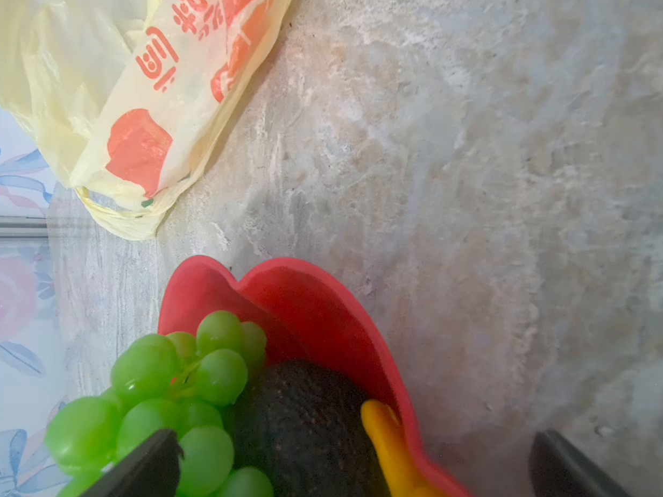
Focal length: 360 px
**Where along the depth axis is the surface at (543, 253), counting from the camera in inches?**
roughly 4.3 in

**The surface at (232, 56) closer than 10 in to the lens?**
yes

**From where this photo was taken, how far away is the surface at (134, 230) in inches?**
roughly 13.1 in

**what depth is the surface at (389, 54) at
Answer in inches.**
roughly 5.9 in

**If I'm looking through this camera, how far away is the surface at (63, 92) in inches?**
roughly 11.3 in

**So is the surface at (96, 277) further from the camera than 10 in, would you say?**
yes

